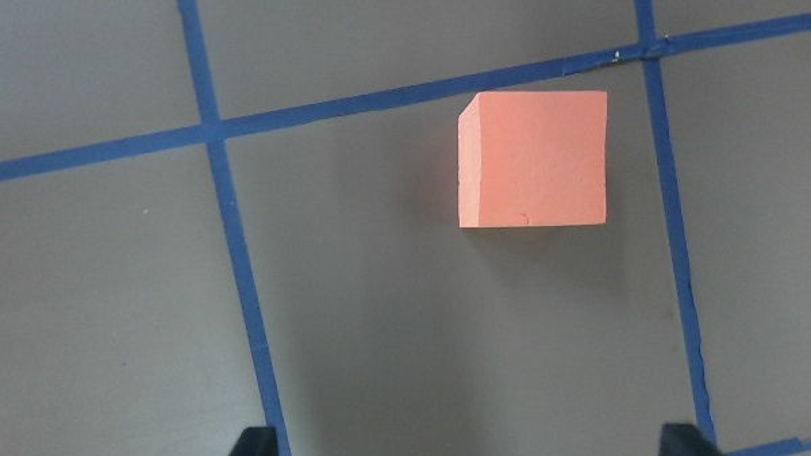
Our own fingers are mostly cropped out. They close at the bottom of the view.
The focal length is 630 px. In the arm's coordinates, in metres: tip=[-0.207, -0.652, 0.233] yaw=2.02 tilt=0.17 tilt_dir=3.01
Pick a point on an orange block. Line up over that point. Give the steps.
Orange block: pixel (533, 146)
Spot straight below the gripper: (418, 332)
Error right in the picture ≈ 0.051 m
Error up in the picture ≈ 0.095 m
Picture right, in the arm's axes = (cos(yaw), sin(yaw)) = (cos(2.02), sin(2.02)) = (-0.434, 0.901)
Picture up, in the arm's axes = (-sin(yaw), cos(yaw)) = (-0.901, -0.434)
Move = error right · picture right + error up · picture up = 0.051 · (-0.434, 0.901) + 0.095 · (-0.901, -0.434) = (-0.108, 0.005) m
New position = tip + move = (-0.207, -0.652) + (-0.108, 0.005) = (-0.315, -0.647) m
Length of the move = √((-0.108)² + 0.005²) = 0.108 m
Lined up before moving (within 0.02 m)? 0.108 ≥ 0.02, so no
